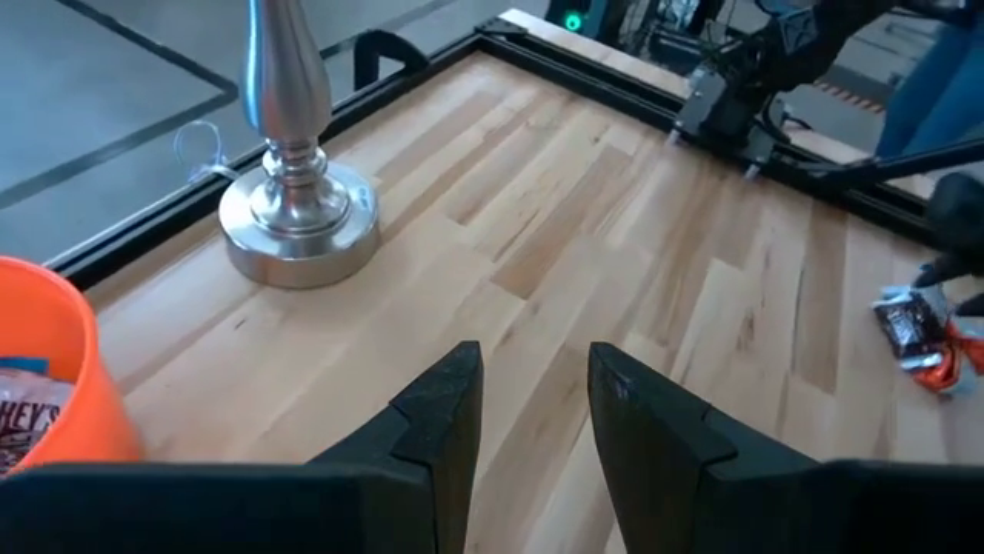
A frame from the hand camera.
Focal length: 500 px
[INFO] the orange cup left-right relation to gripper: Left.
[INFO] fingers to the orange cup forward along the tool axis: 14 cm.
